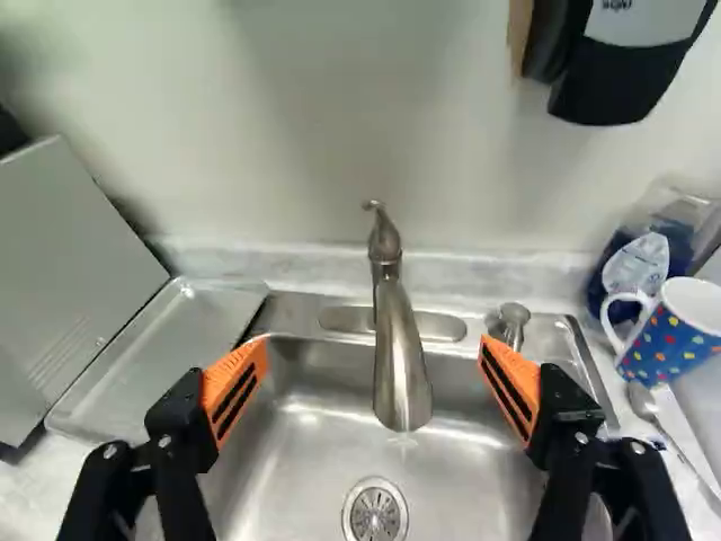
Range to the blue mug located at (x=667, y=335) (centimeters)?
around 29.9 centimeters
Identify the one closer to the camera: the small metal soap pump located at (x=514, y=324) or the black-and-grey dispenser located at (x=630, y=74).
the black-and-grey dispenser
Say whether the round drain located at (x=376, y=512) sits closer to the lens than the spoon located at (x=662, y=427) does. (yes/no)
no
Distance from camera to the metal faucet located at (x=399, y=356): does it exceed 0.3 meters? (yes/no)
no
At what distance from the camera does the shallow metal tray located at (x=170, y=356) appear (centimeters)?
around 47.5 centimeters
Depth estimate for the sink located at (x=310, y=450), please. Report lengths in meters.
around 0.533 meters
